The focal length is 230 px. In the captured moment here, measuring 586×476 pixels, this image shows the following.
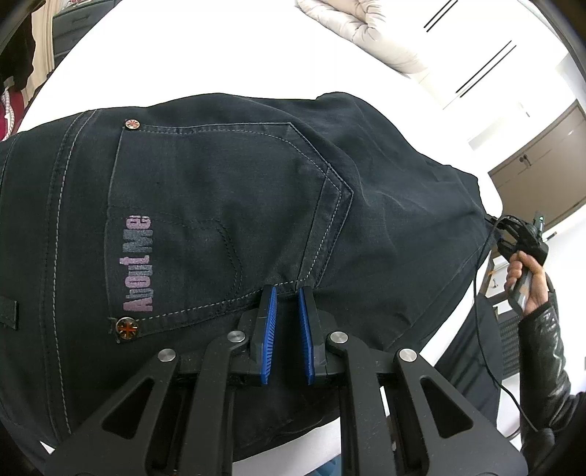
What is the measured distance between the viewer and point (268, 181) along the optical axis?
5.41 inches

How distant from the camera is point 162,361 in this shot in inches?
2.39

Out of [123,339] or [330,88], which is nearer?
[123,339]

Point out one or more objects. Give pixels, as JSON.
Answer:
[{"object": "wooden door", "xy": [542, 161]}]

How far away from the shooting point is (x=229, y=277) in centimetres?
11.4

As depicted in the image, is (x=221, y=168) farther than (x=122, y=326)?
Yes

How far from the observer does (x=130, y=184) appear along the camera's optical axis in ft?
0.32

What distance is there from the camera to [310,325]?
8.7 cm

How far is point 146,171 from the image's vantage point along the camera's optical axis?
103mm

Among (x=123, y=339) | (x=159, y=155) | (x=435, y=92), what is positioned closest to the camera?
(x=123, y=339)

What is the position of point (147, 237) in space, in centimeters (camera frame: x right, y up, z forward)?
(-6.8, 0.0, 9.5)

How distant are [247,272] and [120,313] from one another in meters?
0.07

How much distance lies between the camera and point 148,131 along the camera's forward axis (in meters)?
0.11

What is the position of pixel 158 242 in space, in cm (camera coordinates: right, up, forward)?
(-6.3, -0.2, 9.8)

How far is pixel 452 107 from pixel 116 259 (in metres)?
3.13

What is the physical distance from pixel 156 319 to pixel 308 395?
88 millimetres

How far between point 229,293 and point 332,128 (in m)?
0.16

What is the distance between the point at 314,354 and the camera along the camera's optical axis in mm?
72
